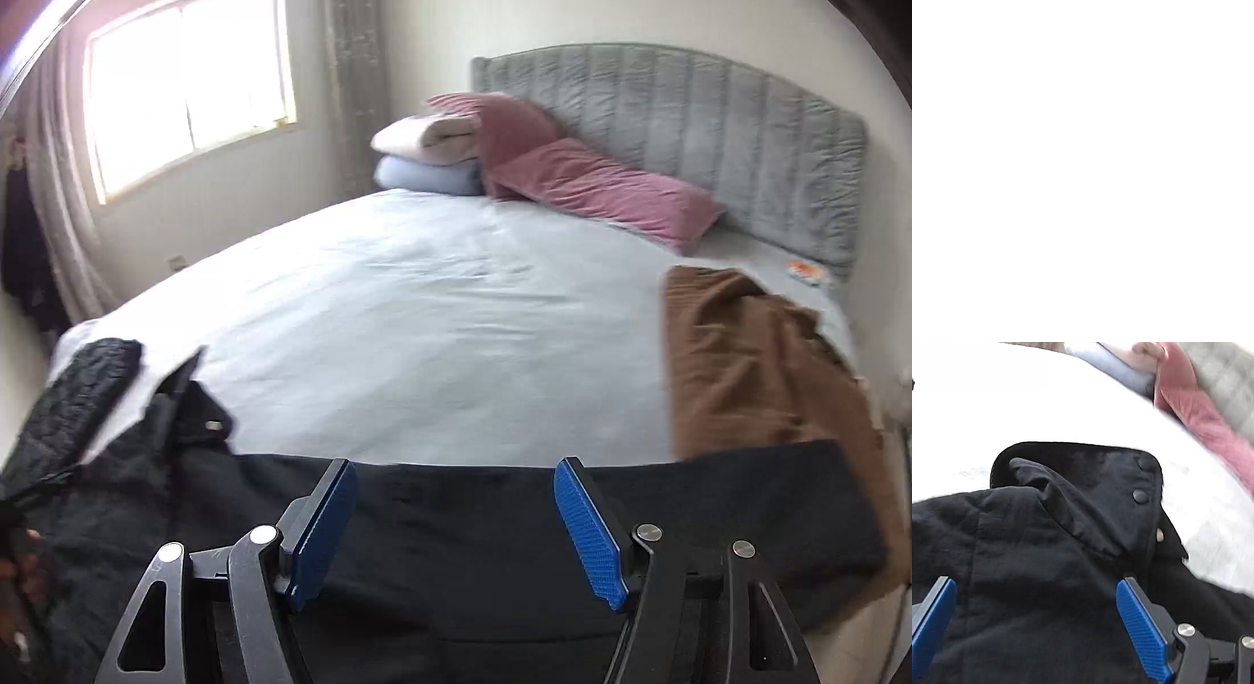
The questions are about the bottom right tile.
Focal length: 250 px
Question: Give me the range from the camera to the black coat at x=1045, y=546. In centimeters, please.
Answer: 18.7 centimeters from the camera.

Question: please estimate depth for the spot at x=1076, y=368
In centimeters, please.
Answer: 101.7 centimeters from the camera.

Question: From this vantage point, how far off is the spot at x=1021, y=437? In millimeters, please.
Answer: 366 millimeters.

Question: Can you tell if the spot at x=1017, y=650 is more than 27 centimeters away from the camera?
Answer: no

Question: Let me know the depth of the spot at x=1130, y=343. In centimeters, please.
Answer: Its depth is about 98.9 centimeters.

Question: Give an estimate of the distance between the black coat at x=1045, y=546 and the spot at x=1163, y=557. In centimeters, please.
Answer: Around 11.4 centimeters, point to point.

